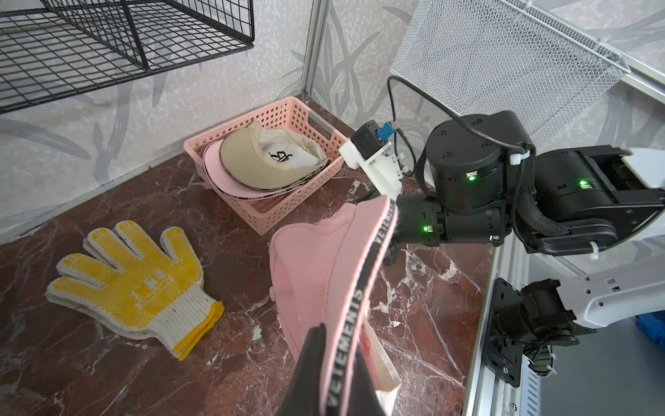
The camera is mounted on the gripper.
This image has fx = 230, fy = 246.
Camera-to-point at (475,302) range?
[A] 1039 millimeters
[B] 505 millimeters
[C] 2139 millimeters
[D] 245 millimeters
B
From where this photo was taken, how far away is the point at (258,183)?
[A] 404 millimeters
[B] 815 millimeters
A
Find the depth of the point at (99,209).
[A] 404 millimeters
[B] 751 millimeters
A
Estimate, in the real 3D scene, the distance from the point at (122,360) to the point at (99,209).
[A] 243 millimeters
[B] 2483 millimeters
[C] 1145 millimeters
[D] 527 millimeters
A
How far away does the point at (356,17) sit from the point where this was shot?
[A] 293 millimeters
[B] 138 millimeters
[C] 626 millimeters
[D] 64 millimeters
C
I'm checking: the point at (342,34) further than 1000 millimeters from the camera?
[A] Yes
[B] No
B
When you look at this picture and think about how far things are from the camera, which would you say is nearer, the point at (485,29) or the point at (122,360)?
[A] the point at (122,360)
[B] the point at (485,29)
A
